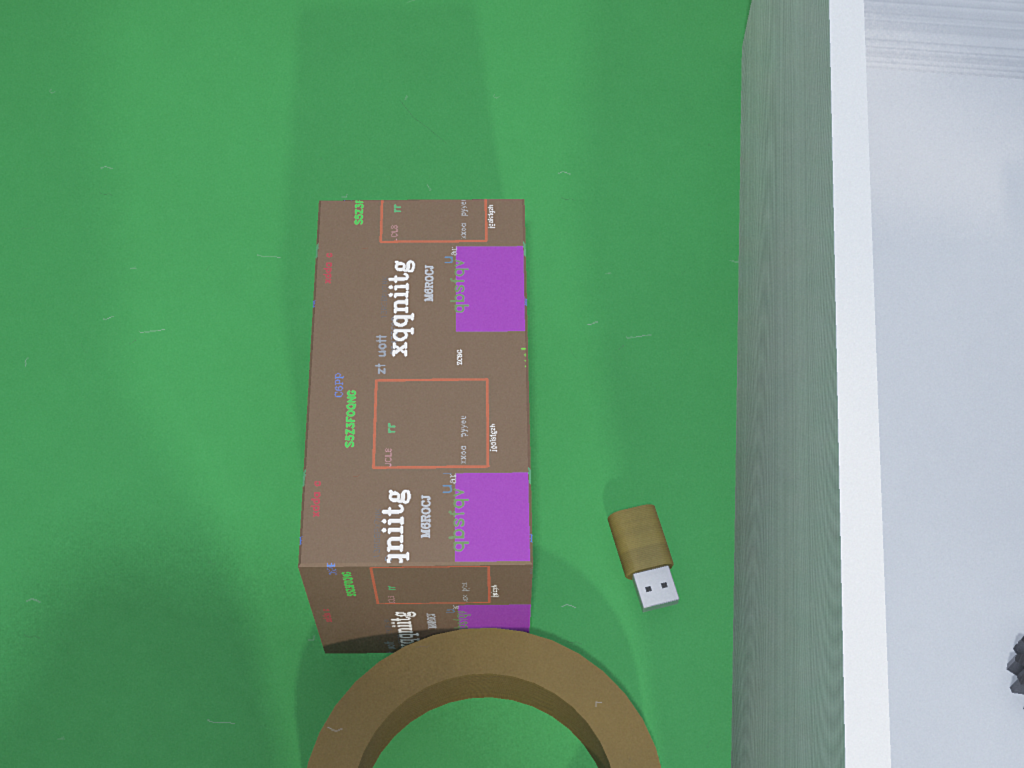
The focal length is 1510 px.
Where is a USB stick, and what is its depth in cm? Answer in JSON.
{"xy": [644, 555], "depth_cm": 48.6}
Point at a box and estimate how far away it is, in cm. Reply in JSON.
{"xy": [417, 423], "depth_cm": 43.4}
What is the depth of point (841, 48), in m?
0.379
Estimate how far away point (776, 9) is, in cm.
49.6
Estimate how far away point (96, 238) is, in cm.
55.4
